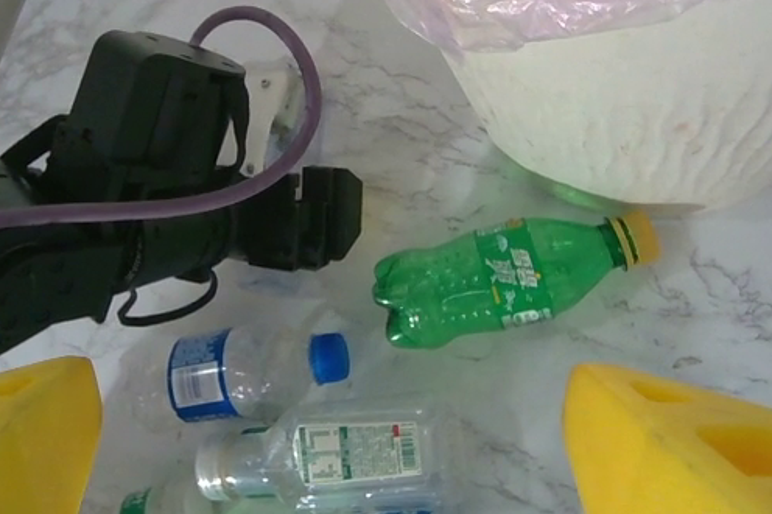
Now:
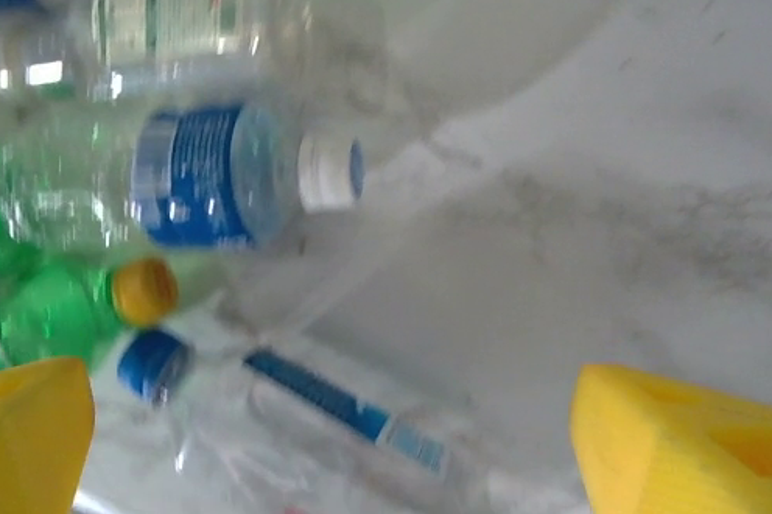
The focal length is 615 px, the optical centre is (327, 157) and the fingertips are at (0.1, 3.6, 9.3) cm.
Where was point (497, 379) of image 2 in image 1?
out of view
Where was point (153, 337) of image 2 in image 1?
out of view
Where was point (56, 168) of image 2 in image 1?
out of view
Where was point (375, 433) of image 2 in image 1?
out of view
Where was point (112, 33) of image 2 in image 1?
[313, 464]
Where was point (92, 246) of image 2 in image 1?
out of view
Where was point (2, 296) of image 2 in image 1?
out of view
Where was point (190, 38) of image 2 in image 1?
[379, 471]
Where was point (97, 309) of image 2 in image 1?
out of view
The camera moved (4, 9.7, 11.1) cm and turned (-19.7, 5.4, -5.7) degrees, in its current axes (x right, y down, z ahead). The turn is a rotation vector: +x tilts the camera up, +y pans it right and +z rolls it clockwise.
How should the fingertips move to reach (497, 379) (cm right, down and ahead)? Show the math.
Same point in image 1: out of view, so can't triangulate
Depth by eye ≈ 26.3 cm
Right of the camera = (x − centre x) × depth ÷ focal length = (497 − 327) × 26.3 ÷ 615 = 7.3 cm
Down from the camera = (y − centre y) × depth ÷ focal length = (379 − 157) × 26.3 ÷ 615 = 9.5 cm
Offset = (right, down, depth) − fingertips = (7.3, 9.5, 26.3) − (0.1, 3.6, 9.3) = (7.2, 5.9, 17.0) cm
Between the fingers? no
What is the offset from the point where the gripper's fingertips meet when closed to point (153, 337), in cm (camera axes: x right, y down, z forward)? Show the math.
Same point in image 1: out of view, so can't triangulate
Depth by eye ≈ 27.2 cm
Right of the camera = (x − centre x) × depth ÷ focal length = (153 − 327) × 27.2 ÷ 615 = -7.7 cm
Down from the camera = (y − centre y) × depth ÷ focal length = (337 − 157) × 27.2 ÷ 615 = 8.0 cm
Offset = (right, down, depth) − fingertips = (-7.7, 8.0, 27.2) − (0.1, 3.6, 9.3) = (-7.8, 4.4, 17.9) cm
Between the fingers? no
